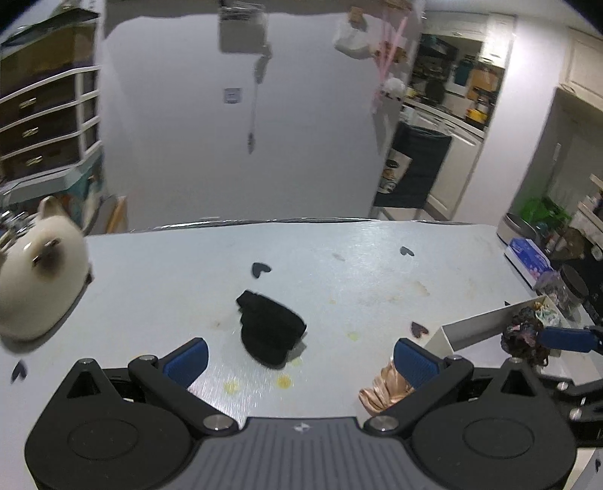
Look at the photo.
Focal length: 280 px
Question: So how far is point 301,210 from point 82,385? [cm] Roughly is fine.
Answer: 116 cm

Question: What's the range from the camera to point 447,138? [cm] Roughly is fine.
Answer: 115 cm

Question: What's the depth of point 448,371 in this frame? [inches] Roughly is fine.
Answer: 3 in

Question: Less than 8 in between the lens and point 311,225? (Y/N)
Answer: N

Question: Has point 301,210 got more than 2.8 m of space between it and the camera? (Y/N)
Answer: N

